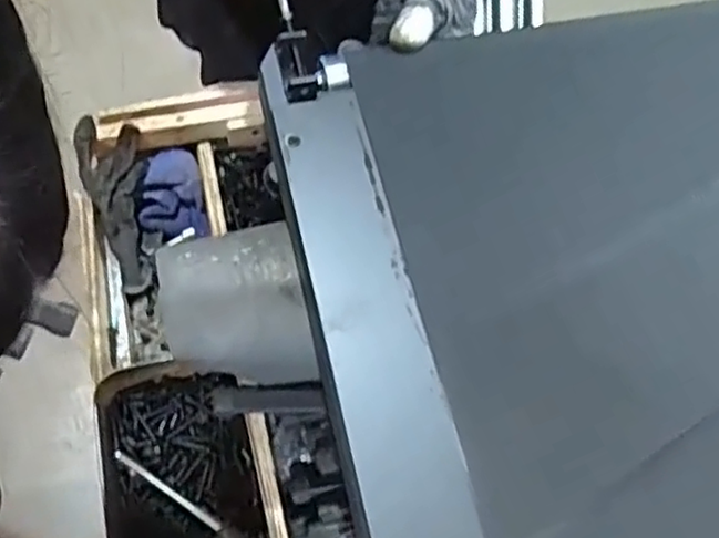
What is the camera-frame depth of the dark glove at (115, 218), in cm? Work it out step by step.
Opposite edges: (95, 122), (125, 293)
Real span across the view ≈ 18.3 cm
Apparent span = sqrt((125 - 95)^2 + (293 - 122)^2) = 174 px
Focal length ≈ 770 px
Distance = focal length * real span / apparent span = 770 * 18.3 / 174 = 81.0 cm
